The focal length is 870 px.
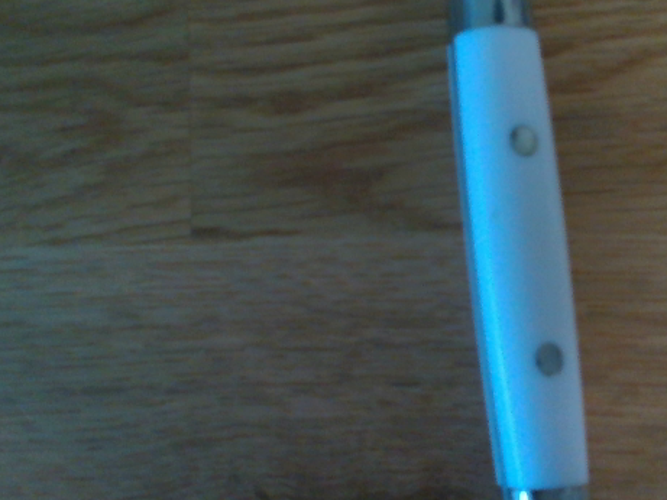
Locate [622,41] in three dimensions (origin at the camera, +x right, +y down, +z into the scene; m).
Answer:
(0.051, -0.037, 0.152)

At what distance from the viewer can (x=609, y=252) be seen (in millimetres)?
150

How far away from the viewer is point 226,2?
6.20 inches

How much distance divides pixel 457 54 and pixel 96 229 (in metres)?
0.070

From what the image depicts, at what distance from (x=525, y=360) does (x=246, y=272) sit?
5.0cm

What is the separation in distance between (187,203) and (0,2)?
5.0 cm

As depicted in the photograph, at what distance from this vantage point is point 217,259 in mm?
155

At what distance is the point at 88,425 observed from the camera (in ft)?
0.506

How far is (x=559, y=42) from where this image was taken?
153 millimetres

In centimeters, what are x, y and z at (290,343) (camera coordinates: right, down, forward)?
(-0.7, 1.6, 15.3)

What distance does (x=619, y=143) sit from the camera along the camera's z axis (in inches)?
5.95

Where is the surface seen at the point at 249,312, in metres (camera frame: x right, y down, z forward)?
(-0.014, 0.011, 0.153)

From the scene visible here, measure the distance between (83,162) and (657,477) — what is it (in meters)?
0.112

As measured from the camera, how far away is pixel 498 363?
136mm

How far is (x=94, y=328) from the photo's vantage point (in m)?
0.155

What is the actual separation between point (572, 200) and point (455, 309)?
0.028m

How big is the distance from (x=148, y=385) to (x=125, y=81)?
0.176ft

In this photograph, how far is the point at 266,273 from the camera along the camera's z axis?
154mm
